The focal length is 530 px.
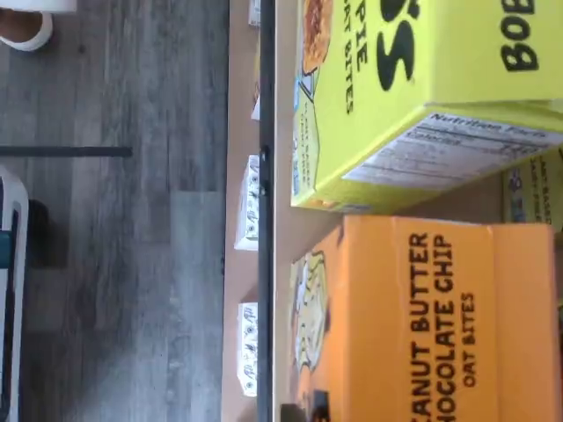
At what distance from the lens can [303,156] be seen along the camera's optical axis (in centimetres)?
24.4

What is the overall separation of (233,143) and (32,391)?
0.541m

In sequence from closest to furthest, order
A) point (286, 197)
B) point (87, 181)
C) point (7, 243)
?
point (286, 197) < point (7, 243) < point (87, 181)

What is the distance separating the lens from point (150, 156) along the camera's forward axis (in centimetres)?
99.0

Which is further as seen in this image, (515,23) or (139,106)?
(139,106)

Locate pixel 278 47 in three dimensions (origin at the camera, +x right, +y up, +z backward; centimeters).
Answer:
(-0.6, 9.3, -28.7)

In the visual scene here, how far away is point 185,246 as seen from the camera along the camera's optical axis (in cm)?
97.3

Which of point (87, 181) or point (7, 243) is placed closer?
point (7, 243)

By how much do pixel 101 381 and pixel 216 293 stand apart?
24.2 centimetres

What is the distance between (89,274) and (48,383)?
192mm

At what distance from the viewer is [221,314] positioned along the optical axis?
963 millimetres

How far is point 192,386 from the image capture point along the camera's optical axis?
93.3 cm

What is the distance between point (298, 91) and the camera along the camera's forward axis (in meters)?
0.258

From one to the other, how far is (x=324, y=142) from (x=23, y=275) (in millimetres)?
614

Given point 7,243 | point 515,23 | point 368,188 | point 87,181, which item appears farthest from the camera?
point 87,181

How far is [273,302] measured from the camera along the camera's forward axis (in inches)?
10.53

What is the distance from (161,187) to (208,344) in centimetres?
29.8

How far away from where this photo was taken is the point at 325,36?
21.4 cm

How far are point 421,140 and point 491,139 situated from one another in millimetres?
18

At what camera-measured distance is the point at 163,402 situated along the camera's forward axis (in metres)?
0.922

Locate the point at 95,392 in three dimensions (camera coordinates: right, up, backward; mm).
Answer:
(-330, -293, -910)

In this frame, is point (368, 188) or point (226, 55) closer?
point (368, 188)

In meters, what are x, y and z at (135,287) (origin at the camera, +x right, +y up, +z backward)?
(-0.274, -0.118, -0.947)
